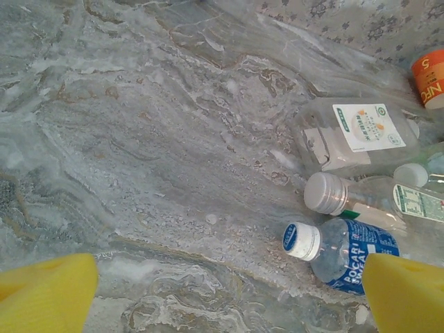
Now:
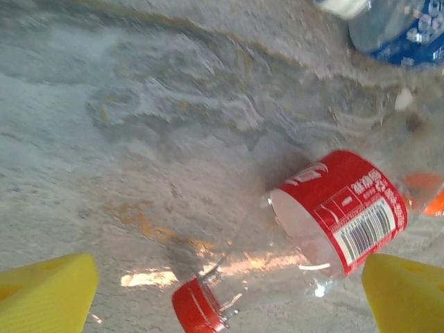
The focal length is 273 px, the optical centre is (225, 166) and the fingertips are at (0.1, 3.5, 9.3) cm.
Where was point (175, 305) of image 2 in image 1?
out of view
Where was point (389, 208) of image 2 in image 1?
out of view
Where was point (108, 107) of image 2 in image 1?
[137, 317]
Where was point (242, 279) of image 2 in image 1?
out of view
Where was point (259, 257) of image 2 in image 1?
out of view
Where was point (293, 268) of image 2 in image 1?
out of view
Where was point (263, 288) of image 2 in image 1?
out of view
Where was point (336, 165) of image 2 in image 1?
out of view
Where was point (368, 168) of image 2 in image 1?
out of view
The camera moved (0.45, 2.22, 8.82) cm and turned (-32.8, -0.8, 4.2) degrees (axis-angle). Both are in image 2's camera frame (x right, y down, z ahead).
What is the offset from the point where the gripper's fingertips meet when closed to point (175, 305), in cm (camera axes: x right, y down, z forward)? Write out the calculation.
Match in image 1: out of view, so can't triangulate
Depth: about 13.7 cm
Right of the camera = (x - centre x) * depth / focal length = (175 - 225) * 13.7 / 273 = -2.5 cm
Down from the camera = (y - centre y) * depth / focal length = (305 - 166) * 13.7 / 273 = 7.0 cm
From the fingertips = (right, down, depth) - fingertips = (-2.5, 7.0, 13.7) - (0.1, 3.5, 9.3) = (-2.6, 3.5, 4.4) cm
If I closed now, would that point be between the fingertips? no
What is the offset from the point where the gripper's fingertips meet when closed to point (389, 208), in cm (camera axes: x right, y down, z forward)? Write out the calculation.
Match in image 1: out of view, so can't triangulate
Depth: about 13.5 cm
Right of the camera = (x - centre x) * depth / focal length = (389 - 225) * 13.5 / 273 = 8.1 cm
Down from the camera = (y - centre y) * depth / focal length = (208 - 166) * 13.5 / 273 = 2.1 cm
From the fingertips = (right, down, depth) - fingertips = (8.1, 2.1, 13.5) - (0.1, 3.5, 9.3) = (8.0, -1.4, 4.2) cm
If I closed now, would that point be between the fingertips? no
